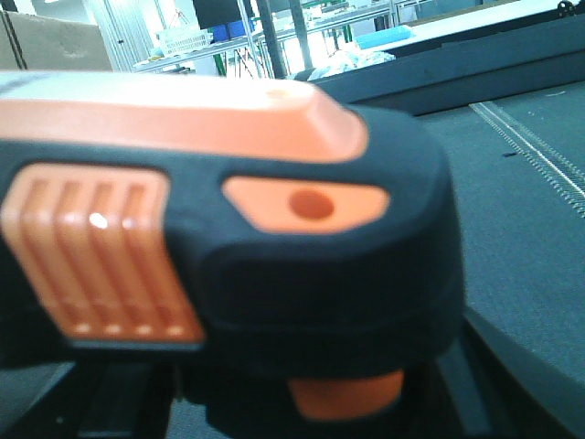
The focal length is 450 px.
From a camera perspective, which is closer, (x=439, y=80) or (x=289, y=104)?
(x=289, y=104)

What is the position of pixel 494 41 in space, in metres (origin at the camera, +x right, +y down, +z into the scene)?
(0.279, -0.228, 0.634)

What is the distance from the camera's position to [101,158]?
6.2 centimetres

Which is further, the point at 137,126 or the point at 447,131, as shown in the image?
the point at 447,131

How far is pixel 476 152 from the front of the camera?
48.4 cm

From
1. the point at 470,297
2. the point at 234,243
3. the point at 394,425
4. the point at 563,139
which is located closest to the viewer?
the point at 234,243

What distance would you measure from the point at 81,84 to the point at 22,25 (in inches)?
33.93

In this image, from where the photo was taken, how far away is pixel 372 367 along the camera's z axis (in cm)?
6.3

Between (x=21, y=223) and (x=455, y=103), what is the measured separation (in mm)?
672

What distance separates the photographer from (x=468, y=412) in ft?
0.25

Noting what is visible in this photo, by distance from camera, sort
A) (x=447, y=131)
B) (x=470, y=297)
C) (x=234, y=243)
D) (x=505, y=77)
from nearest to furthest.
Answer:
(x=234, y=243), (x=470, y=297), (x=447, y=131), (x=505, y=77)

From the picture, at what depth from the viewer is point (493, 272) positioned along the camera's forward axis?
29.6 centimetres

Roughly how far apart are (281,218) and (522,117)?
22.46 inches

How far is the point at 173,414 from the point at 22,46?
0.74 meters

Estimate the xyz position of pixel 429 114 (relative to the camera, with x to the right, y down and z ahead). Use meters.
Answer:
(0.198, -0.132, 0.661)

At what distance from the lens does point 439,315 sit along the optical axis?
6.2cm

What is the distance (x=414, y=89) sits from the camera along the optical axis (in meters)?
0.66

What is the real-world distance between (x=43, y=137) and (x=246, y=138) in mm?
28

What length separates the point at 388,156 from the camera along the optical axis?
0.06m

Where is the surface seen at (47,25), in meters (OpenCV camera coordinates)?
(-0.445, -0.330, 0.832)

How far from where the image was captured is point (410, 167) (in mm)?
62

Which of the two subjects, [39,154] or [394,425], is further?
[394,425]

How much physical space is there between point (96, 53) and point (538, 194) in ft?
2.98
